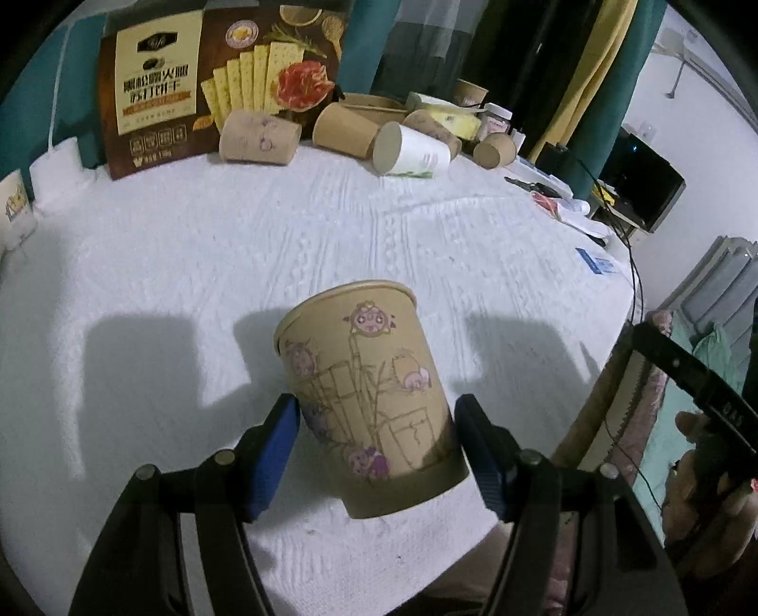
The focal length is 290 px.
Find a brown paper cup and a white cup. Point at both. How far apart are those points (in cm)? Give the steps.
Brown paper cup: pixel (354, 349), depth ~ 10.0 cm
White cup: pixel (403, 150), depth ~ 29.9 cm
Gap across the image ~ 21.6 cm
Depth gap = 29.9 - 10.0 = 19.9 cm
Total distance = sqrt(gap across the image**2 + depth gap**2) = sqrt(21.6**2 + 19.9**2) = 29.4 cm
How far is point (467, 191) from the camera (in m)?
0.376
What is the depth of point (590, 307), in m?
0.291
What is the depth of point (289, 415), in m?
0.105
